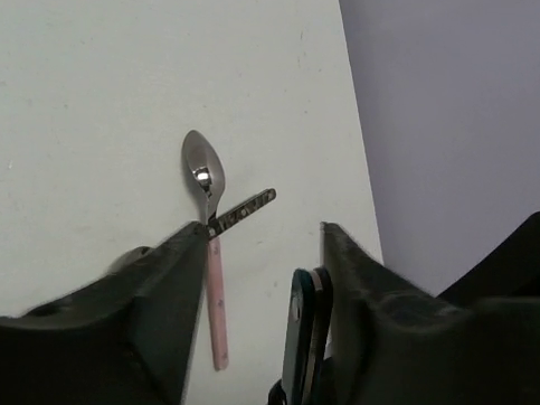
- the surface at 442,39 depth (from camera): 28 in
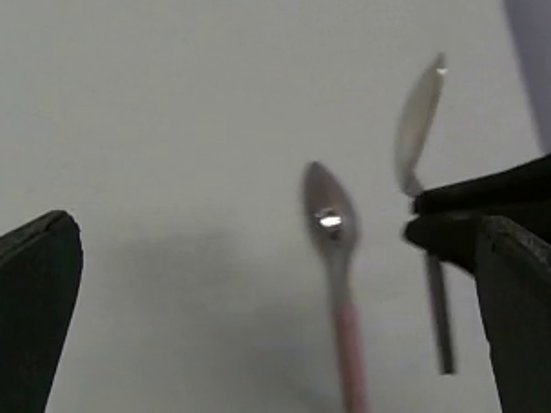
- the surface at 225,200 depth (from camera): 16 in
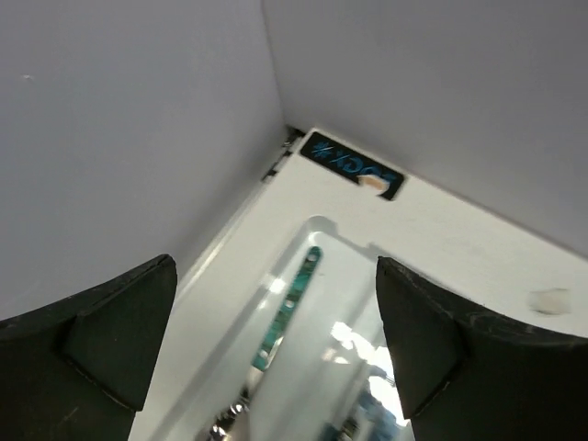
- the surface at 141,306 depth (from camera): 5 in
